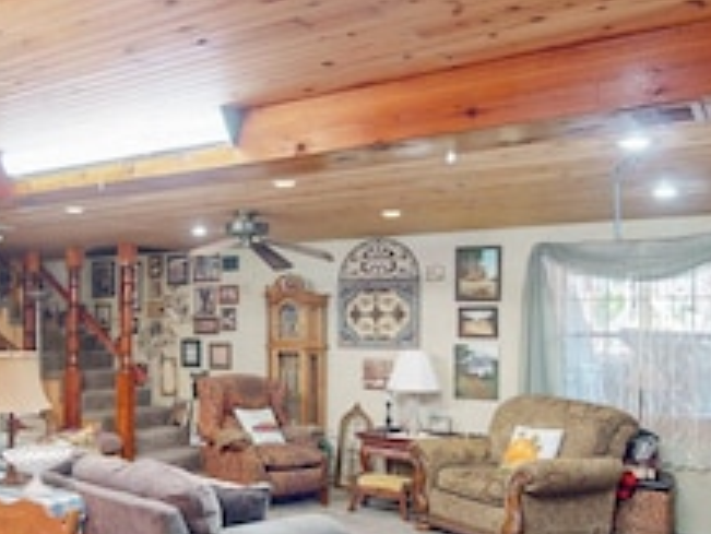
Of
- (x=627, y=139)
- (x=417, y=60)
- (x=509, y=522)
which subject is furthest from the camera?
(x=509, y=522)

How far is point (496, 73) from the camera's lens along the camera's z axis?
110 inches

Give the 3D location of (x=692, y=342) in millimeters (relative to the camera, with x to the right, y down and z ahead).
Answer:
(2139, 558, 6646)

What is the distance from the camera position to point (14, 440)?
5.84 metres

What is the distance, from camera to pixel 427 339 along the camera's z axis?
744 cm

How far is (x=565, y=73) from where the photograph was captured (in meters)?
2.70

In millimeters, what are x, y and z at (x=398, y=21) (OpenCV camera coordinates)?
(72, -618, 2377)

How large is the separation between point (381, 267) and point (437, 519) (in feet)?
7.49

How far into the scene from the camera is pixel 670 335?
6.72 metres

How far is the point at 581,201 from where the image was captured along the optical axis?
5.97 meters

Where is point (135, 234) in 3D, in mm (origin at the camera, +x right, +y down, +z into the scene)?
(-1824, -276, 6908)

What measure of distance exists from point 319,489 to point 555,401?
1.88 metres

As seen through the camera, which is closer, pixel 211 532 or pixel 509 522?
pixel 211 532

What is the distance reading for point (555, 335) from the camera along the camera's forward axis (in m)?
7.01

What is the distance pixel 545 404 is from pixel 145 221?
3.13m

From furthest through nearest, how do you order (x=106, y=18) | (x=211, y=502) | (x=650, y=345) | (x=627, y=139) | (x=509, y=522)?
(x=650, y=345) > (x=509, y=522) > (x=627, y=139) > (x=211, y=502) > (x=106, y=18)

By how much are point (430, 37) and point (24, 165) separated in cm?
200

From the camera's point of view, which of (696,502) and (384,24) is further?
(696,502)

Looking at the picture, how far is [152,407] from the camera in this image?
8470mm

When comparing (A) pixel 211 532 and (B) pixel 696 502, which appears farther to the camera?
(B) pixel 696 502

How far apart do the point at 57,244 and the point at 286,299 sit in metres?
2.17

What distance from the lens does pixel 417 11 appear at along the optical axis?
2.32 m

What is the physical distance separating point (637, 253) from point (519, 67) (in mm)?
4271
